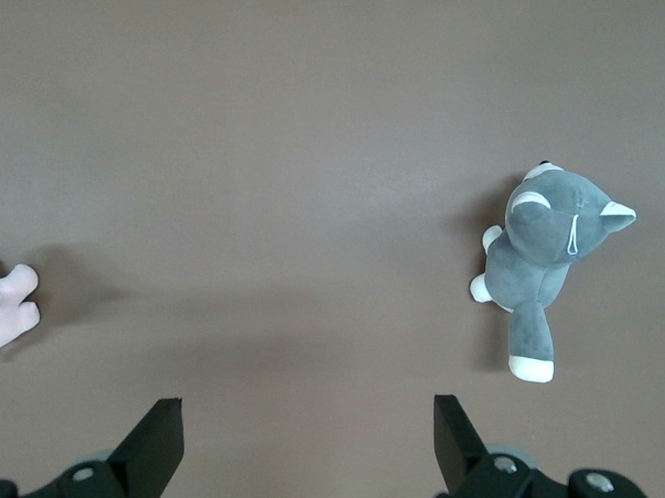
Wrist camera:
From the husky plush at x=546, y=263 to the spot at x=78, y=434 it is 69.3 centimetres.
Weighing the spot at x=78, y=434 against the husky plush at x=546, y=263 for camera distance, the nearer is the husky plush at x=546, y=263.
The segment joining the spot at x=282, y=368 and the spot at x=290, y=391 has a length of 3.7 centimetres.
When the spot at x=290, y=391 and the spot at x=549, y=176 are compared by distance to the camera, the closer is the spot at x=549, y=176.
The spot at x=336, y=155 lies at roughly 61.6 centimetres from the camera.
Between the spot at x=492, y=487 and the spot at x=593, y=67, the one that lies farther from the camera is the spot at x=593, y=67.
